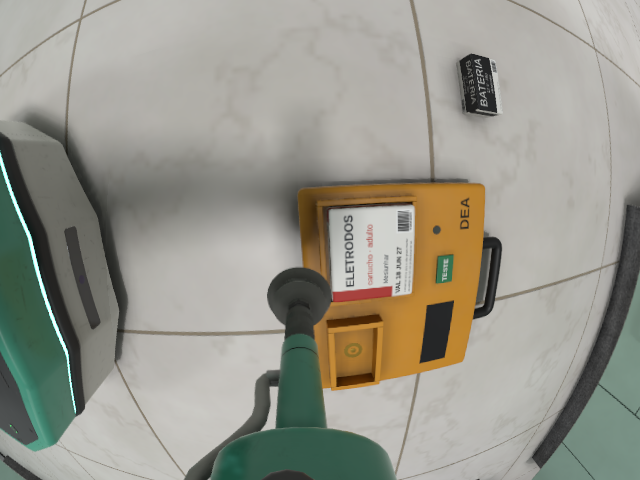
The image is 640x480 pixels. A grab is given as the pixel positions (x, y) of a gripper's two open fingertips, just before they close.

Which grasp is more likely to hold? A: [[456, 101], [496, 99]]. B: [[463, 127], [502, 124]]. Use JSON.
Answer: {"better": "A", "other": "slips"}

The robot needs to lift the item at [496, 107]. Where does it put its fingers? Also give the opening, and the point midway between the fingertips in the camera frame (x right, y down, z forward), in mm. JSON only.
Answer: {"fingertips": [[458, 112], [498, 117]], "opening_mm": 81, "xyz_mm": [241, -190, 334]}

